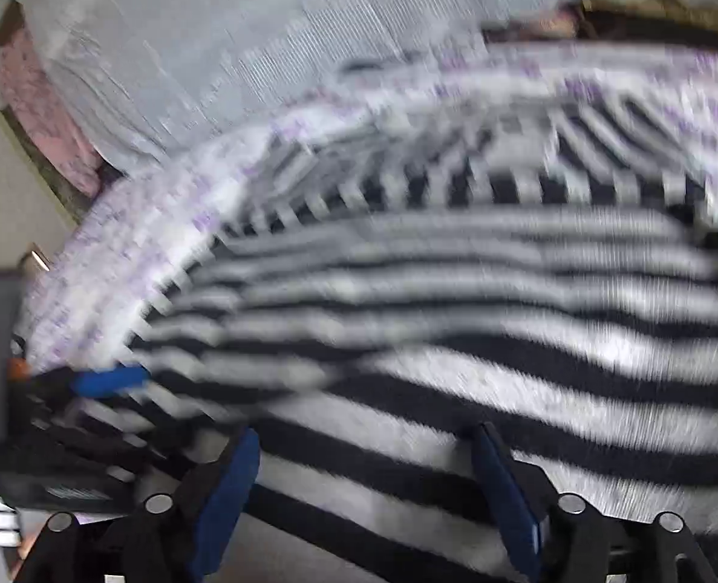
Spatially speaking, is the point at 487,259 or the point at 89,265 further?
the point at 89,265

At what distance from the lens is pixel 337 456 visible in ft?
0.39

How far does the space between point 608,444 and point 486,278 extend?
0.09 m

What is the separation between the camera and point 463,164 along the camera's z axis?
237 mm

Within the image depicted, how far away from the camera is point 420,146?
0.29 m

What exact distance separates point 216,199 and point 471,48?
479 millimetres

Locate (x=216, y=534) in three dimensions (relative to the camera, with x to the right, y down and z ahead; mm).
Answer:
(-35, 56, 70)

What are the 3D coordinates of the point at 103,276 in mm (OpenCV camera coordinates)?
(-376, -34, 458)

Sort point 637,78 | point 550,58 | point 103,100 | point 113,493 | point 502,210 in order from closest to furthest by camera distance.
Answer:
point 113,493
point 502,210
point 637,78
point 550,58
point 103,100

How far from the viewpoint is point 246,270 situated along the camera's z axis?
0.880 ft

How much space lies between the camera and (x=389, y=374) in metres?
0.13

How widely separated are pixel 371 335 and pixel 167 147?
993mm

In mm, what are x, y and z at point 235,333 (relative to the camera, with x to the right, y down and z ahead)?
(-75, 24, 216)

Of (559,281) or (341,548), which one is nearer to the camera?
(341,548)

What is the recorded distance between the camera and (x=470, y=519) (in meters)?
0.10

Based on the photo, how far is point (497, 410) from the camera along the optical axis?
0.12 m

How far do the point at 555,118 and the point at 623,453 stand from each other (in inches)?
10.51

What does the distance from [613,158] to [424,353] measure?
0.20m

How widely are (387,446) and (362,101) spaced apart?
476 millimetres

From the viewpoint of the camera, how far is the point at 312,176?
34.6 cm

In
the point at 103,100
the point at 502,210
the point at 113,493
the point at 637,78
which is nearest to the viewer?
the point at 113,493

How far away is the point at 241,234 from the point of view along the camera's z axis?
31.8 centimetres

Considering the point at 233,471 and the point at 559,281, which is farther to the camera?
the point at 559,281
